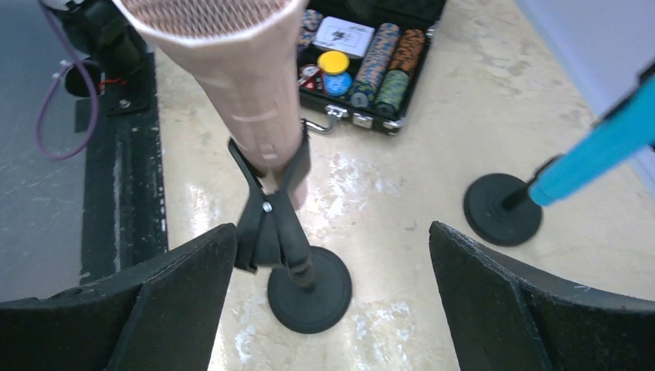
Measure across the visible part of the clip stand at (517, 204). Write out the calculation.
True span ≈ 9.8 cm
Endpoints: (509, 175), (527, 240)
Span in pixels = √((527 − 509)² + (240 − 175)²) = 67 px
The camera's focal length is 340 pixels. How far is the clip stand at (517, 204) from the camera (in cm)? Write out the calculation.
Depth = focal length × true span / span in pixels = 340 × 9.8 / 67 = 49.7 cm
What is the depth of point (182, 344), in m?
0.100
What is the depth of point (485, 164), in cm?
51.7
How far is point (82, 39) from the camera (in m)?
0.471
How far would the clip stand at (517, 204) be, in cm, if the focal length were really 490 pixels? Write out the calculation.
Depth = focal length × true span / span in pixels = 490 × 9.8 / 67 = 71.7 cm
